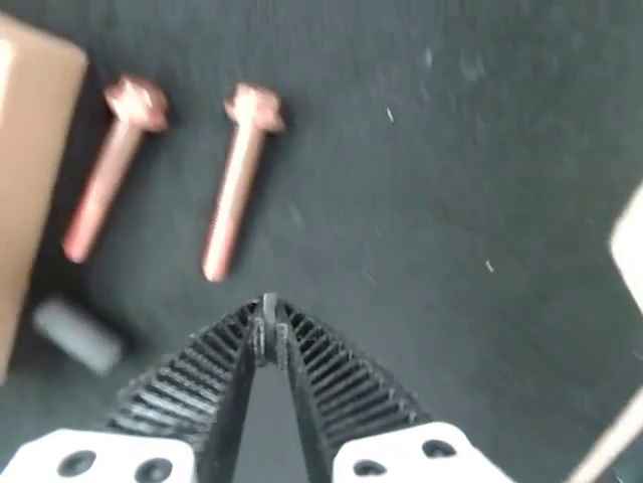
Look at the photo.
Lengthwise, the loose sleeve comes in at around 3.8cm.
The black bench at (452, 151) sits 15.8cm from the camera.
A string stretched from the black bench to the loose sleeve at (76, 335) would measure 16.0cm.
